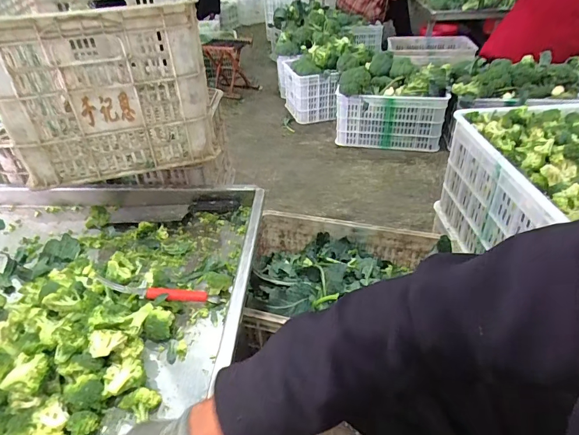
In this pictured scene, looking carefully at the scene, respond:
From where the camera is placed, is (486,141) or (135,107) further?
(486,141)

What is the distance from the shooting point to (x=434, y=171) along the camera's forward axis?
1754 millimetres

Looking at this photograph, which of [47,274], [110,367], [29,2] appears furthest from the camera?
[29,2]

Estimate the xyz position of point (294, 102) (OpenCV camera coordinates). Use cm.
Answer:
(2.9, -67.9, 228.1)

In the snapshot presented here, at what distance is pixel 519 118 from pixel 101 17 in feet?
2.889

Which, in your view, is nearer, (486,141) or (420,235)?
(486,141)

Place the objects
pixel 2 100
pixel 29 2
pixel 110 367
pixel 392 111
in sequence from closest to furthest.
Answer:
pixel 110 367 < pixel 2 100 < pixel 29 2 < pixel 392 111

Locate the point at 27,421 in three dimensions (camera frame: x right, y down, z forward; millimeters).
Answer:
(-319, 249, 468)

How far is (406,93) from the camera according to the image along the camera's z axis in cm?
182.0

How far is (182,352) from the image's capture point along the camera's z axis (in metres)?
0.578

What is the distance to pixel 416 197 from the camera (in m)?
1.584

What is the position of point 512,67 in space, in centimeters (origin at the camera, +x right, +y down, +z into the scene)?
(103.8, -69.6, 179.1)

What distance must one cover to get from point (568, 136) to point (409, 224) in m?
0.700

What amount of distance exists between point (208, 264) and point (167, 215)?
0.604 ft

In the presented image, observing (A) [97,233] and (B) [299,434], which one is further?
(A) [97,233]

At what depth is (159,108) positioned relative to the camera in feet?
2.159

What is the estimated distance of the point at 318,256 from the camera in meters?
1.027

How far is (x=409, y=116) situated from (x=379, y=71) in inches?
13.56

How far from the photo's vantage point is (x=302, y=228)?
1.060 m

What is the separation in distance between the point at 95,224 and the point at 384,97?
1470 mm

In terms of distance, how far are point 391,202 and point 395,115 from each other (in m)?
0.548

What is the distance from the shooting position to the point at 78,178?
2.252 feet

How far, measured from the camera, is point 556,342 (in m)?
0.244
